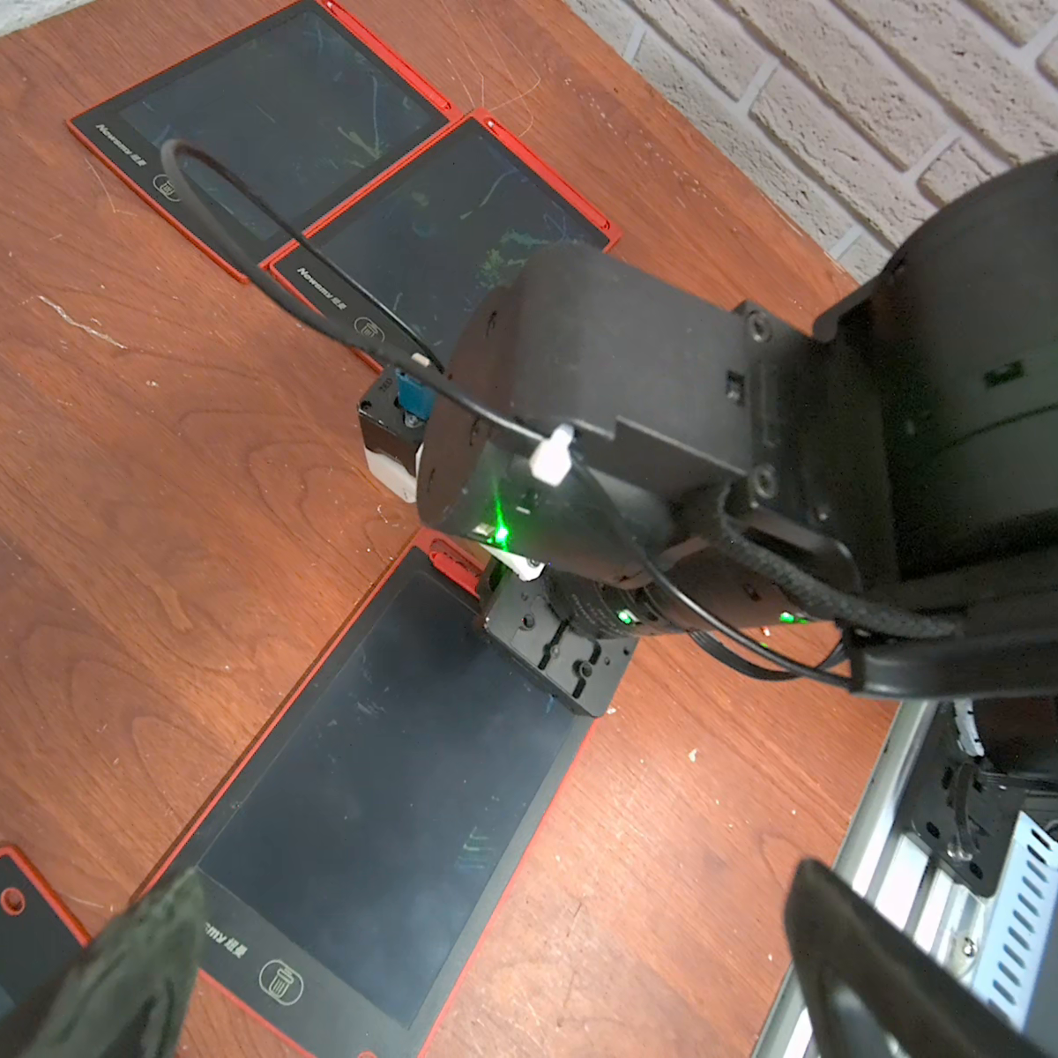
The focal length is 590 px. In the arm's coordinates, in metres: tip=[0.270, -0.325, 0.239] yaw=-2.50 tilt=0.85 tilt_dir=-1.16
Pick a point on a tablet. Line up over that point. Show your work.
Tablet: pixel (364, 831)
Spot straight below the gripper: (394, 813)
Error right in the image ~ -0.014 m
Error up in the image ~ -0.007 m
Image right, in the arm's axes = (cos(yaw), sin(yaw)) = (cos(-2.50), sin(-2.50)) = (-0.801, -0.598)
Image up, in the arm's axes = (-sin(yaw), cos(yaw)) = (0.598, -0.801)
Move = error right * image right + error up * image up = -0.014 * (-0.801, -0.598) + (-0.007) * (0.598, -0.801) = (0.007, 0.014) m
New position = tip + move = (0.270, -0.325) + (0.007, 0.014) = (0.277, -0.311) m
Distance to move = sqrt(0.007**2 + 0.014**2) = 0.016 m
Already lined up (within 0.02 m)? 0.016 < 0.02, so yes
